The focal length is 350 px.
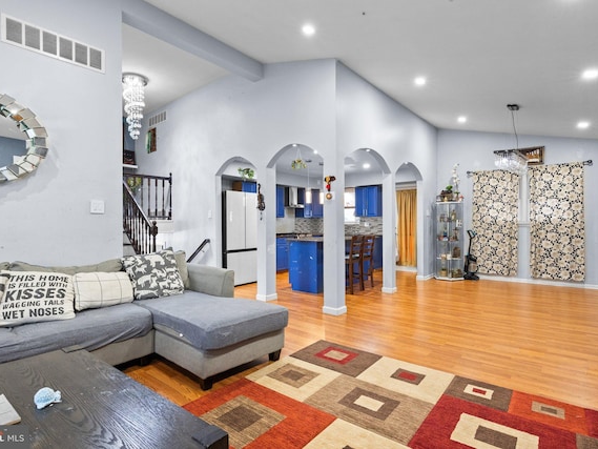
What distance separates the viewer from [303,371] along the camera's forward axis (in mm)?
2849

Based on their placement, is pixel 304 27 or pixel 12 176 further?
pixel 304 27

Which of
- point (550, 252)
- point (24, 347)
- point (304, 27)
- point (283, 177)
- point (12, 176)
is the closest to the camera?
point (24, 347)

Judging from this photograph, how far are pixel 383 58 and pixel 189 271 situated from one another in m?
3.57

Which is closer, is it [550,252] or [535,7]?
[535,7]

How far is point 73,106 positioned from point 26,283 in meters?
1.70

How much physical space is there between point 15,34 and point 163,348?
9.60ft

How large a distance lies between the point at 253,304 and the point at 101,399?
5.30ft

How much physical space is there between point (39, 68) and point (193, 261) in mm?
4108

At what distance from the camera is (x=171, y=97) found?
6813 mm

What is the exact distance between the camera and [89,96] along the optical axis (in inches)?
132

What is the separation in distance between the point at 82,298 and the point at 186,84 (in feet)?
15.3

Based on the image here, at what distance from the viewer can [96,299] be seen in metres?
2.83

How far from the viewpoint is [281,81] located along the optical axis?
5152 mm

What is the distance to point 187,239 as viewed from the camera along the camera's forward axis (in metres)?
6.68

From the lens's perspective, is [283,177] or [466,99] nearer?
[466,99]

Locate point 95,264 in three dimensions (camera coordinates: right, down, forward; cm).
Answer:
(-194, 38, 326)

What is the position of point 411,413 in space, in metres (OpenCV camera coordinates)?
(0.72, 1.21, 2.24)

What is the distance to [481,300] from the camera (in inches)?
217

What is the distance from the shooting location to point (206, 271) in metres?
3.51

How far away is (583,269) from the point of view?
6479 mm

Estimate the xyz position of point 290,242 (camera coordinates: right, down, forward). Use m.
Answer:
(-0.16, 0.33, 6.38)

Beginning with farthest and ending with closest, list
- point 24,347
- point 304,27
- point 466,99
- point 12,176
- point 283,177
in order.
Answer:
point 283,177
point 466,99
point 304,27
point 12,176
point 24,347
